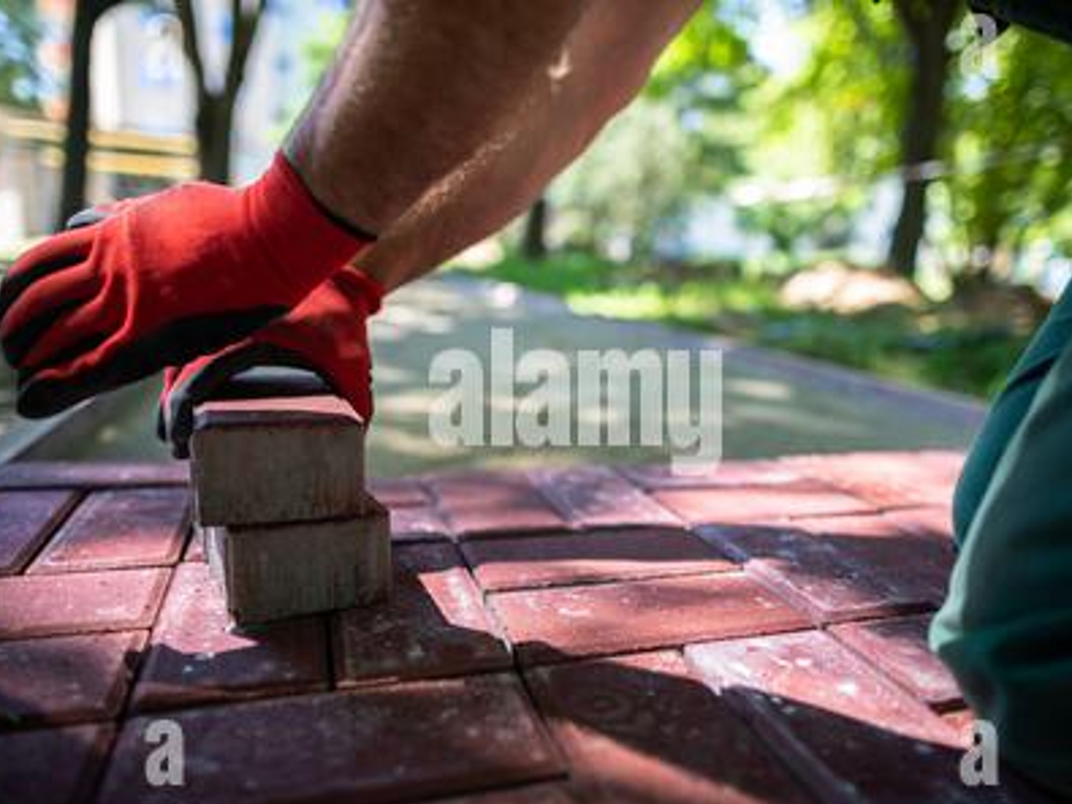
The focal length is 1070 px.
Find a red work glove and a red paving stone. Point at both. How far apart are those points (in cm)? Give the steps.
Red work glove: pixel (161, 283), depth ~ 53.2 cm
Red paving stone: pixel (343, 751), depth ~ 50.5 cm
Offset in the image plane ~ 24.4 cm
Depth offset = 53.2 - 50.5 = 2.7 cm
Distance = sqrt(offset in the image plane**2 + depth offset**2) = sqrt(24.4**2 + 2.7**2) = 24.5 cm
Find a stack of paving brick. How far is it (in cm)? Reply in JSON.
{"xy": [289, 506], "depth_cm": 58.2}
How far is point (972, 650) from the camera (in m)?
0.503
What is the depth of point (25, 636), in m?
0.573
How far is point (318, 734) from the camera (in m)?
0.514
